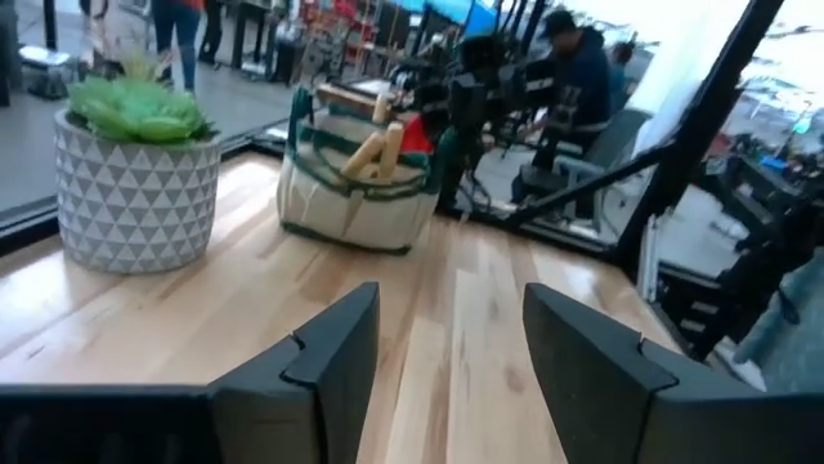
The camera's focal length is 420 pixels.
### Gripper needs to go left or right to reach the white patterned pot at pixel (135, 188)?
That's left.

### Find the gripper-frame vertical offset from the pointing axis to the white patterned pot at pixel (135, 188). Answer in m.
Move the gripper 0.027 metres down.

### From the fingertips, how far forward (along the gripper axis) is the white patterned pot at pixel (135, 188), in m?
0.244 metres or so.

